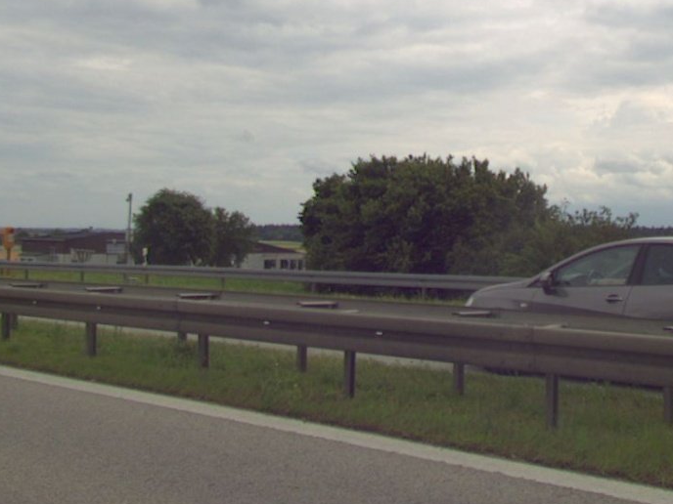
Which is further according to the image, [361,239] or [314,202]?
[314,202]

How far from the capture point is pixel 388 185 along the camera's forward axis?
129 feet

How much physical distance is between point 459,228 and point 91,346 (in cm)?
2534

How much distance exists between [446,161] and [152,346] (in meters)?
28.3

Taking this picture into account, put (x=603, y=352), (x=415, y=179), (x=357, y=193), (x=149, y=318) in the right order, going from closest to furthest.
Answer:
1. (x=603, y=352)
2. (x=149, y=318)
3. (x=415, y=179)
4. (x=357, y=193)

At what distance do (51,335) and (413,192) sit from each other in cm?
2445

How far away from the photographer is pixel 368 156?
40.4 metres

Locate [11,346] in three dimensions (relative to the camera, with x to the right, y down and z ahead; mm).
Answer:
(-3915, 1095, 12145)

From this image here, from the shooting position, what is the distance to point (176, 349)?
11974 mm

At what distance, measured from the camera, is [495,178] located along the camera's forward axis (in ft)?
130

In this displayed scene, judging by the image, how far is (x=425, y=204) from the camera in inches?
1443

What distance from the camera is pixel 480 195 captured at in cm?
3612

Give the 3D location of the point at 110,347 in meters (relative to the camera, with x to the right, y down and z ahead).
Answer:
(-2.63, 1.08, 11.70)

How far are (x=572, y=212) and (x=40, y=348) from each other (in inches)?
1000

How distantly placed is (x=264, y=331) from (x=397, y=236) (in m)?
29.4

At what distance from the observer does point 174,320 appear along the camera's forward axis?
9366mm

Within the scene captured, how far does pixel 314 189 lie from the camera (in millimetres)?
46092

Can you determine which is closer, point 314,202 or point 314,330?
point 314,330

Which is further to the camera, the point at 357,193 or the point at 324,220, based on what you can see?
the point at 324,220

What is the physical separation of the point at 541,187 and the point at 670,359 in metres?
33.6

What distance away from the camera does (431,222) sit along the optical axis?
3738 centimetres

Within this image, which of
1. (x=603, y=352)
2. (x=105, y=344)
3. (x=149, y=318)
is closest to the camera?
(x=603, y=352)

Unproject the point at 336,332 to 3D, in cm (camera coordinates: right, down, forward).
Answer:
(2, 62, 781)
